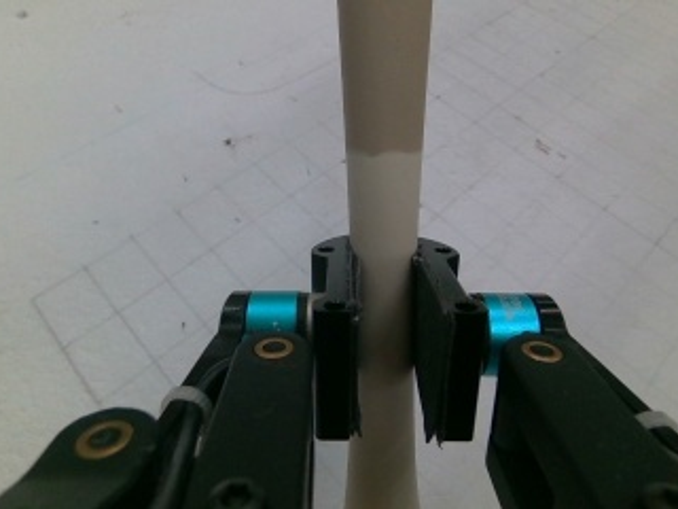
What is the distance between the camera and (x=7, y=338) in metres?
0.15

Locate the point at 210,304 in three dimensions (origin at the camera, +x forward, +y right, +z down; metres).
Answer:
(0.164, -0.046, 0.018)

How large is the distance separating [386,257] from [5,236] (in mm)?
159

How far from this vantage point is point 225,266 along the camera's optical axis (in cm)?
17.2

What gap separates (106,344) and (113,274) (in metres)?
0.03

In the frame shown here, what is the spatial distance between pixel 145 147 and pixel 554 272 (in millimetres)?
180

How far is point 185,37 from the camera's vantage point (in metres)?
0.25

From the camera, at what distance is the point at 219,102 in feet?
0.73

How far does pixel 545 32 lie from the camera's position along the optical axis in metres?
0.27

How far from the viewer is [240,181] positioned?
0.20m

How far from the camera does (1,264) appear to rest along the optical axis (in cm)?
16.7

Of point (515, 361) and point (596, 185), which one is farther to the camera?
point (596, 185)

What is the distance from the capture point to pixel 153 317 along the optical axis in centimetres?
16.0

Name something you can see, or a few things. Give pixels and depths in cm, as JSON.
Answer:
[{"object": "handle", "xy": [382, 191], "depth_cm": 8.8}]

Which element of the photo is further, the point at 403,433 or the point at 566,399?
the point at 403,433

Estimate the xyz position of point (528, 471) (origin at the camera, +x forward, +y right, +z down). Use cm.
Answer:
(6.9, 2.9, 3.3)

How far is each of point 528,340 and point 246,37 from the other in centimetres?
23.7

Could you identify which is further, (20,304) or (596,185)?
(596,185)
